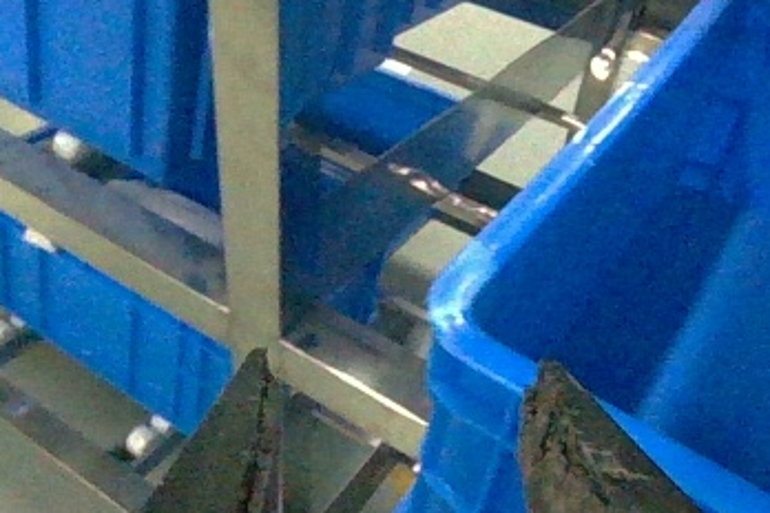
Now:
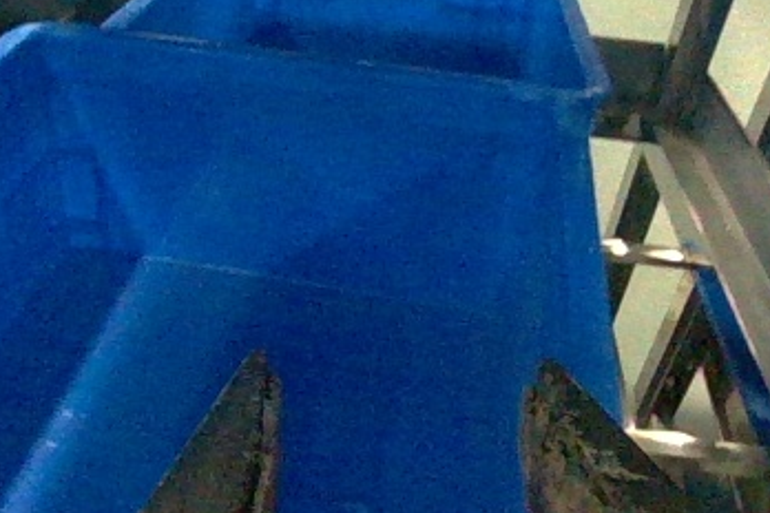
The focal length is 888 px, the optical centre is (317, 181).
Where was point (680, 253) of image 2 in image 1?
out of view
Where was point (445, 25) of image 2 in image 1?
out of view
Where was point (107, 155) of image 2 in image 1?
[757, 111]
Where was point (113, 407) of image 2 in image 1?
[742, 330]
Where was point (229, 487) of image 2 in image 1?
on the gripper
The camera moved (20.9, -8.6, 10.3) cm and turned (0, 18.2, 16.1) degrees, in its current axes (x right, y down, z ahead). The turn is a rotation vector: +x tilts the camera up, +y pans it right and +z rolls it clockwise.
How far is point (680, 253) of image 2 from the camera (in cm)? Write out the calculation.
Match in image 1: out of view, so can't triangulate
Depth by eye ≈ 77.3 cm
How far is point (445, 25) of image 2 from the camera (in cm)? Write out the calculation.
Match in image 1: out of view, so can't triangulate
Depth by eye ≈ 94.4 cm
